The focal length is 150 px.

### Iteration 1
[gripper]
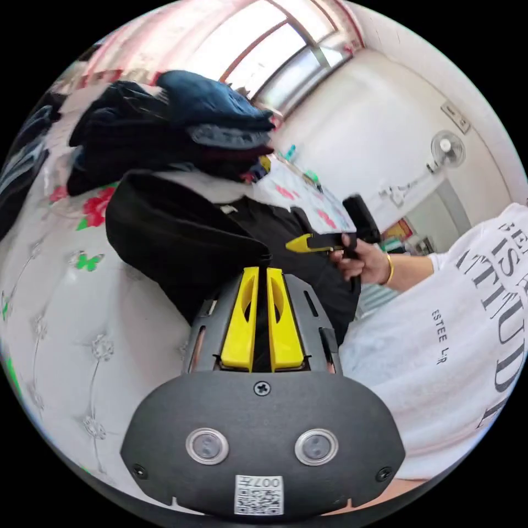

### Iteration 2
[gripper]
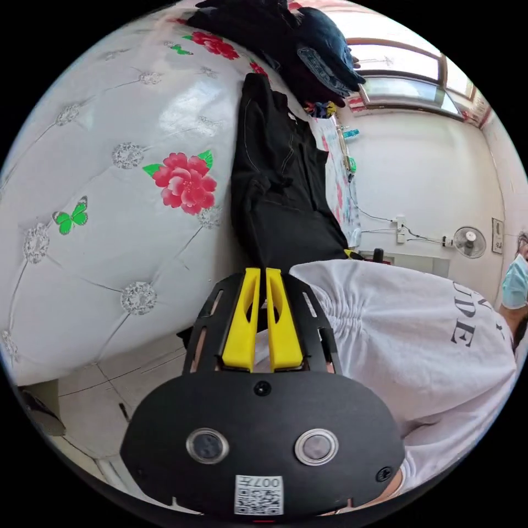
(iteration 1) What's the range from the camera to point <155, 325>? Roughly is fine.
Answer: about 16 cm
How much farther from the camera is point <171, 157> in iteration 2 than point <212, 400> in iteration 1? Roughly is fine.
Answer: 8 cm
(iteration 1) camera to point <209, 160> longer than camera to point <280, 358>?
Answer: yes
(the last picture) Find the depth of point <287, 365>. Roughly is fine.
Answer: about 6 cm
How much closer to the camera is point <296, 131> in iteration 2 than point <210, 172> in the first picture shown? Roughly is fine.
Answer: 10 cm
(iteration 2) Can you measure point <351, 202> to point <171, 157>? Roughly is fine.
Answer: about 188 cm
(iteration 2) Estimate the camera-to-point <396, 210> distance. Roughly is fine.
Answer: about 130 cm
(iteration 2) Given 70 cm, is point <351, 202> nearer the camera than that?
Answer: no
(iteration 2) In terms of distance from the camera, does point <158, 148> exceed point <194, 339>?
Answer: yes
